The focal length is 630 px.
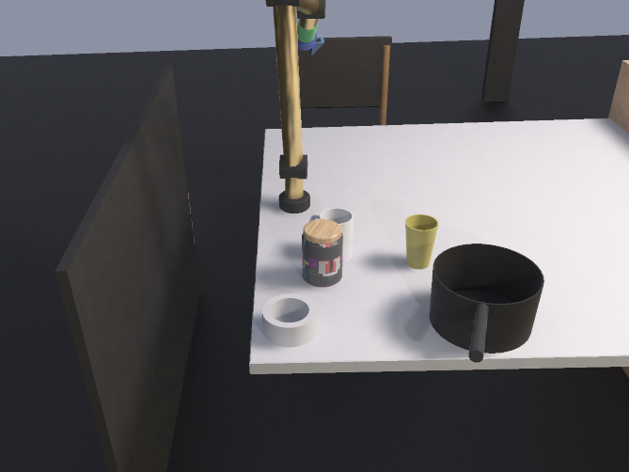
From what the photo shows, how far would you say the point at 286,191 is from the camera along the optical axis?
1.631m

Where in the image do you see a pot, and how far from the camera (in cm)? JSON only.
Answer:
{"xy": [486, 284], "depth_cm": 133.5}

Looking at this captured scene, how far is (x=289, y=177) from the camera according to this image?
1597 mm

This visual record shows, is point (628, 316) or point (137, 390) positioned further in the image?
point (137, 390)

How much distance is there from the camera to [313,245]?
1.308 meters

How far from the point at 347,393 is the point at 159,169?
91.4 centimetres

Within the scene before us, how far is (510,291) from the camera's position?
131.0 centimetres

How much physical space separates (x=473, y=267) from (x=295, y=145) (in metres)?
0.513

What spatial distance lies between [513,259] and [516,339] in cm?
17.3

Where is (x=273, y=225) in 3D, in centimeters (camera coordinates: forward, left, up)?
(158.9, 10.4, 2.7)

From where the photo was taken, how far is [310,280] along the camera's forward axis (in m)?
1.357

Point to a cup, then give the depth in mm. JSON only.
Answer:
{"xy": [420, 240], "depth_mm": 1371}

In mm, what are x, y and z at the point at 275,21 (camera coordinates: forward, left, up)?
(1306, 80, 444)

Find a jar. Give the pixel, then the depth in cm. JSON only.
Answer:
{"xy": [322, 253], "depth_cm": 131.1}

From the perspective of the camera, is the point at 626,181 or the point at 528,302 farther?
the point at 626,181

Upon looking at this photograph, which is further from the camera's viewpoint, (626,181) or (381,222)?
(626,181)

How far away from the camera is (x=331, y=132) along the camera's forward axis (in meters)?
2.100

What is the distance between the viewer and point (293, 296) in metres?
1.257

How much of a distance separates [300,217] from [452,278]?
457 mm

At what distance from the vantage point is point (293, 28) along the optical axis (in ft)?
4.324
